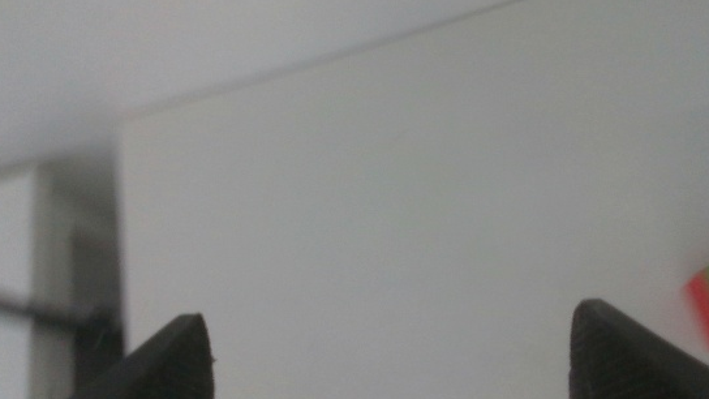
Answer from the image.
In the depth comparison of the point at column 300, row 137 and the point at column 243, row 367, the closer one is the point at column 243, row 367.
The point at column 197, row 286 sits 55.0cm from the camera.
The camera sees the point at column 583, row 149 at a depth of 51.5cm.
